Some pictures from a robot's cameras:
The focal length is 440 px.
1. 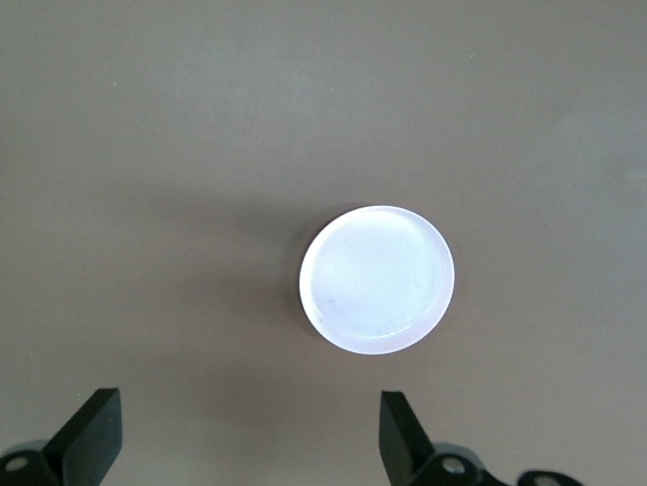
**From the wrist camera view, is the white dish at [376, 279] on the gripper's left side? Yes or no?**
no

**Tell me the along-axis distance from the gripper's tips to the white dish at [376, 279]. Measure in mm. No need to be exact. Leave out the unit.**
370

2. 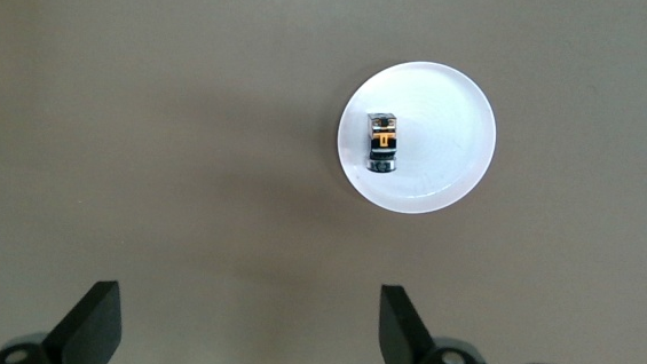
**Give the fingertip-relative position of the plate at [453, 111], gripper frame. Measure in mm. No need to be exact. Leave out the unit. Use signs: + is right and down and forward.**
[215, -45, 366]

